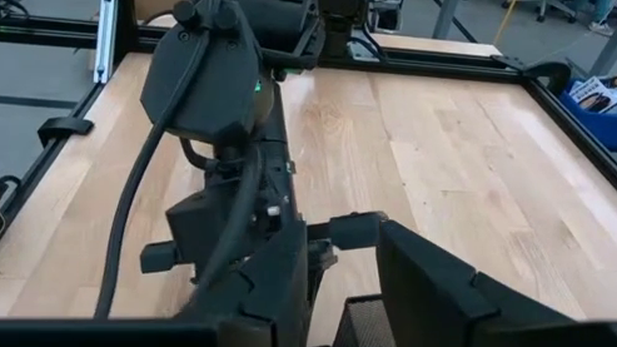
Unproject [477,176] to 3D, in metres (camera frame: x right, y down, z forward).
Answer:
(0.223, 0.003, 0.539)

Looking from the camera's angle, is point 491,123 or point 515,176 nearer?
point 515,176

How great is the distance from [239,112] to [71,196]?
30.7cm

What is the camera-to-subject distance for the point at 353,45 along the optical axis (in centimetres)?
74.1

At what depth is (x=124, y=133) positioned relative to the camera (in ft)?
1.70

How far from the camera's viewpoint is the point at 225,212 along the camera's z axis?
0.24 meters

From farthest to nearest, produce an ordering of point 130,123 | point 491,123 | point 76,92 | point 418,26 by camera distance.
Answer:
point 418,26 → point 76,92 → point 491,123 → point 130,123

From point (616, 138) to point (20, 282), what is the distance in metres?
2.60

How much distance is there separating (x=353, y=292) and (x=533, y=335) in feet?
1.15

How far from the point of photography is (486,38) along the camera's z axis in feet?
10.07

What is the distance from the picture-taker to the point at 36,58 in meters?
2.17

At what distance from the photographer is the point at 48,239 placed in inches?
15.07

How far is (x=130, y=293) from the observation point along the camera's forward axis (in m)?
0.35

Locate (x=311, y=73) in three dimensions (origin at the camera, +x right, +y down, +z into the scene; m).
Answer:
(0.004, -0.173, 0.699)

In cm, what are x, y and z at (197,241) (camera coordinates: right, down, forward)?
(-6.7, 4.1, 24.4)

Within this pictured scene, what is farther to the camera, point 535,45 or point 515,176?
point 535,45

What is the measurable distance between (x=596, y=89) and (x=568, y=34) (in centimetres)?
148.7

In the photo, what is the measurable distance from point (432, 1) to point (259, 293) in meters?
3.89

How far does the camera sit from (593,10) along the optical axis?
362.6 centimetres

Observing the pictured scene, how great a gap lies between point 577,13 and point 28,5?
14.413 ft

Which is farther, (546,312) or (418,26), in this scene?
(418,26)

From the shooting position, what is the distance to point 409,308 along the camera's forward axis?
8.1 centimetres

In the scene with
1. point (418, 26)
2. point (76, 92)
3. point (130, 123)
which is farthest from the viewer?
point (418, 26)
